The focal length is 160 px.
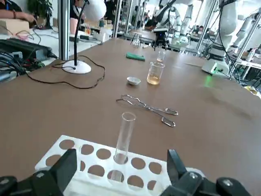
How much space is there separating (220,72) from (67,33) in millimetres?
1127

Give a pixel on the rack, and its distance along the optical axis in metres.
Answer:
(91,161), 0.233 metres

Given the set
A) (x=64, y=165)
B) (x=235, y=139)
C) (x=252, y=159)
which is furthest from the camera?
(x=235, y=139)

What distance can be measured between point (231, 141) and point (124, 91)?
0.432m

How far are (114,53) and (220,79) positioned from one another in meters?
0.824

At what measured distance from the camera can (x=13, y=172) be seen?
289 mm

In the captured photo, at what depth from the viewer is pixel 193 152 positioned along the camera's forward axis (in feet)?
1.408

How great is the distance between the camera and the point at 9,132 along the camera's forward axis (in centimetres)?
36.9

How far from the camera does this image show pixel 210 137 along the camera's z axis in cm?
50.6

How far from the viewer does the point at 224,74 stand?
4.002ft

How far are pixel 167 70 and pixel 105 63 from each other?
0.432 meters

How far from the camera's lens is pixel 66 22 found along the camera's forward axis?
786 mm

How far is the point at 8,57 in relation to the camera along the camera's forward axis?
2.110ft

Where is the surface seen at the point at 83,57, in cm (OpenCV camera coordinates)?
(-29.8, -26.8, 98.6)

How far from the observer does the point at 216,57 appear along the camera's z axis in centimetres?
121.7

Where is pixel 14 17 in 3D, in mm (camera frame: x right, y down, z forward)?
(-945, -674, 1273)

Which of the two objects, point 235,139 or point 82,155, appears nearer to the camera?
point 82,155

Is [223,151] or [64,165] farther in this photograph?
[223,151]
